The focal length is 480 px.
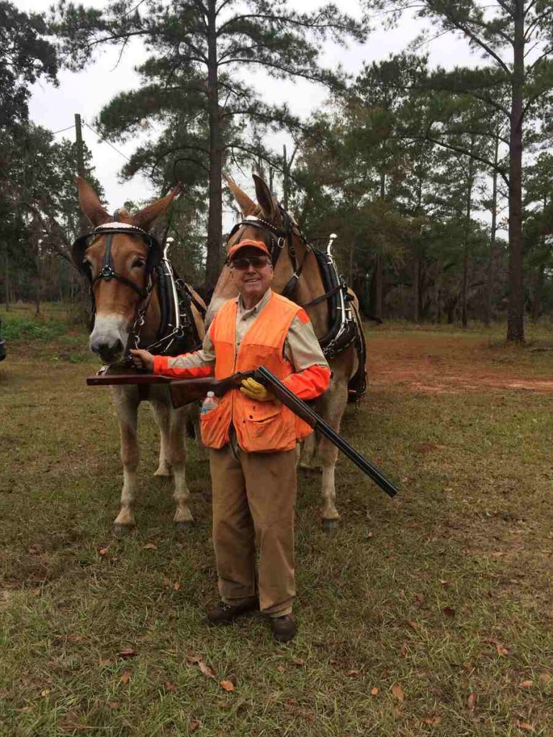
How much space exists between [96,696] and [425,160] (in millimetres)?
27030

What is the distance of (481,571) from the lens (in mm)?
3158

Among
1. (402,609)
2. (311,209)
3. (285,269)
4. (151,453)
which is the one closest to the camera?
(402,609)

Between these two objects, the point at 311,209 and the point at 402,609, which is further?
the point at 311,209

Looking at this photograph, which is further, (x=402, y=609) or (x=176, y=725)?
(x=402, y=609)

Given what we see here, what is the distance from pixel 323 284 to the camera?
3.88 meters

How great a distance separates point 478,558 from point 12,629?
2.89 meters

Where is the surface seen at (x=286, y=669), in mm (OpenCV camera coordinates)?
(50, 1450, 2326)

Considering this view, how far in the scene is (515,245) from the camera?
14.4 m

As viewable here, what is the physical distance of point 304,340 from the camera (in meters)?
2.45

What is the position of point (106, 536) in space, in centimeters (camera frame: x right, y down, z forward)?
(-127, 126, 361)

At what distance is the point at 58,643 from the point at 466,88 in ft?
51.2

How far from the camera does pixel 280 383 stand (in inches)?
90.5

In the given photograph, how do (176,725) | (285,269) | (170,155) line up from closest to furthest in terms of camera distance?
(176,725) → (285,269) → (170,155)

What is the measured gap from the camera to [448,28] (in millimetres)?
13023

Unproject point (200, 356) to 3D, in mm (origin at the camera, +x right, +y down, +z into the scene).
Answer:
(-429, -67, 2727)

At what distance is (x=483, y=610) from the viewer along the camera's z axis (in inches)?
108

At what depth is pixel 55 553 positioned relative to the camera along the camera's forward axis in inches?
131

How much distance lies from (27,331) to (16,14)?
1063 cm

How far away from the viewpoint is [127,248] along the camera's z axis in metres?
2.95

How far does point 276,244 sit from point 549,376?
953 centimetres

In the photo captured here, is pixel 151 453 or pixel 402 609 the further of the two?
pixel 151 453

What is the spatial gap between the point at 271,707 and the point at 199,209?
18918 millimetres
